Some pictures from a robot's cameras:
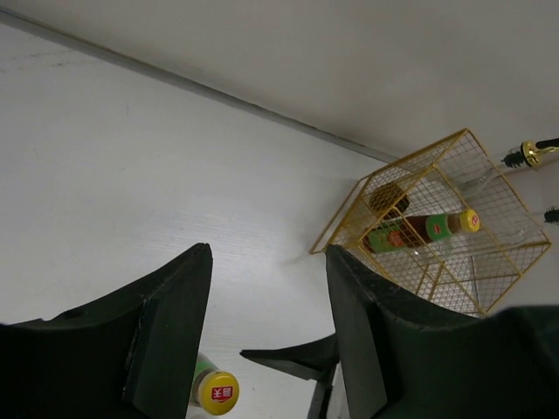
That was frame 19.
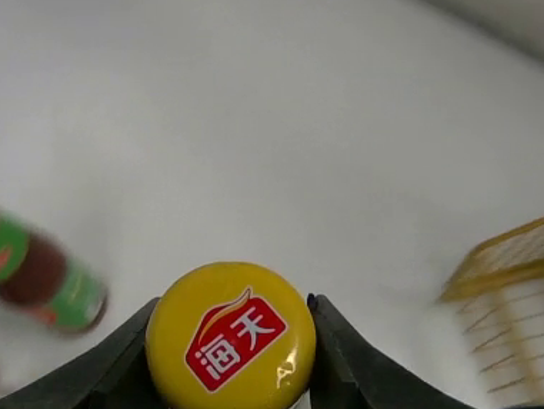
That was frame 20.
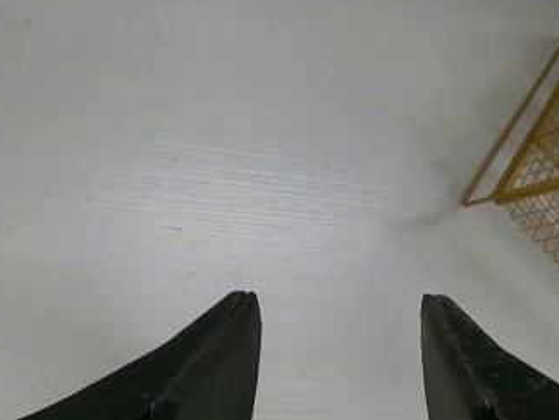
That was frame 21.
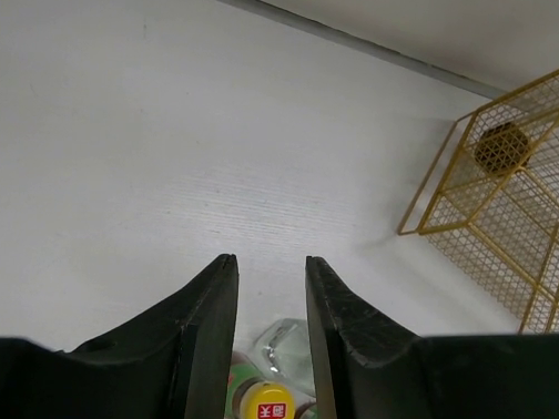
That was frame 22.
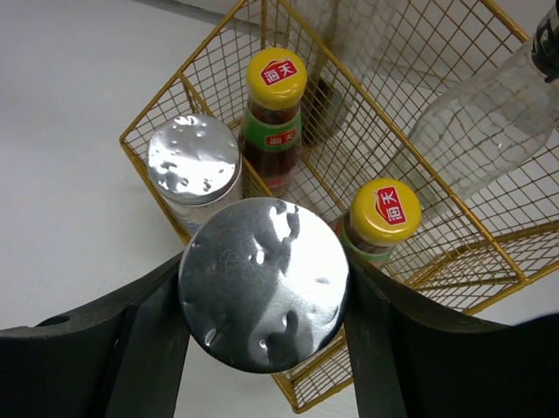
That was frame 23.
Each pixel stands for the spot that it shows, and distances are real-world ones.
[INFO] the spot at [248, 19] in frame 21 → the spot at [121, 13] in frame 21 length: 0.08 m
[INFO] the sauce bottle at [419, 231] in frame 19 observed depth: 0.52 m
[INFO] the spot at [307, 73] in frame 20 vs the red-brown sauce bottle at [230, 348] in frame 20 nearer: the red-brown sauce bottle at [230, 348] in frame 20
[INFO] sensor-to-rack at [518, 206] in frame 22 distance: 0.64 m
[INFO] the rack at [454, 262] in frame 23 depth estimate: 0.34 m
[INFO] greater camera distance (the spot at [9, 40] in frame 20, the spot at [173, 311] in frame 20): the spot at [9, 40] in frame 20
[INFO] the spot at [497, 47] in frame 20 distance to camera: 0.51 m
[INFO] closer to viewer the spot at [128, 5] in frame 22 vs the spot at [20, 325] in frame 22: the spot at [20, 325] in frame 22
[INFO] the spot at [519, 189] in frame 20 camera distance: 0.45 m
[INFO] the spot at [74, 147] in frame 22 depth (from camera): 0.42 m
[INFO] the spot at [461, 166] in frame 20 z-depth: 0.46 m
